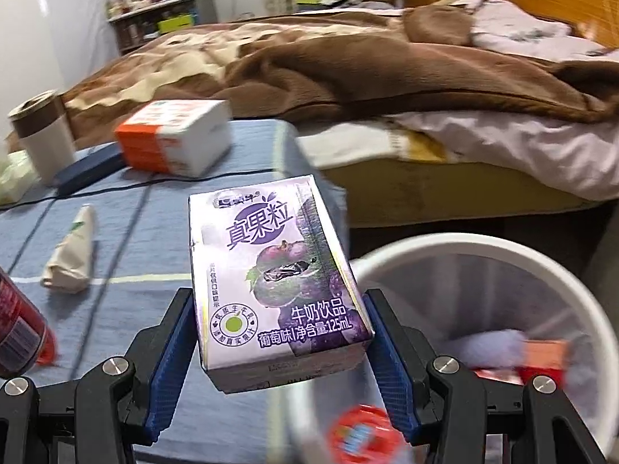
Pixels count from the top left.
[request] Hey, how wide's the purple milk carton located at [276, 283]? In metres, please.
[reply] 0.049 metres
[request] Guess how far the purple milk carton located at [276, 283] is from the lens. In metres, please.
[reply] 0.107 metres
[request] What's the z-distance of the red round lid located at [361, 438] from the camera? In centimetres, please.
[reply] 18.5 centimetres
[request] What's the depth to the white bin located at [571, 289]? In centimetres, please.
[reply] 19.8 centimetres
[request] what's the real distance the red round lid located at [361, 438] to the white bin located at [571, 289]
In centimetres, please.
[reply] 19.5 centimetres
